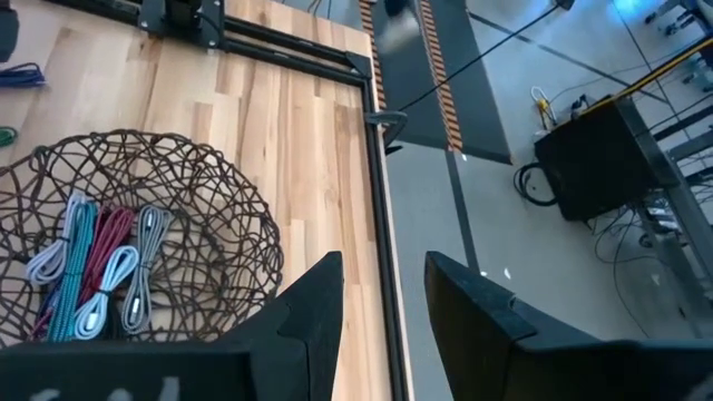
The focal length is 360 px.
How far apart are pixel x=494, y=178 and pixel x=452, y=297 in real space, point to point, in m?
They're about 2.369 m apart.
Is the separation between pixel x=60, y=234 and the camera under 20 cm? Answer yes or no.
no
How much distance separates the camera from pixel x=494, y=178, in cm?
Maybe 228.3 cm.
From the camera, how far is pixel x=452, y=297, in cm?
Close to 8.5 cm.
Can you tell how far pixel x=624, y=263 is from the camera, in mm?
It's 2523 mm away.
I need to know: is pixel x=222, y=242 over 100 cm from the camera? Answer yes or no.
no
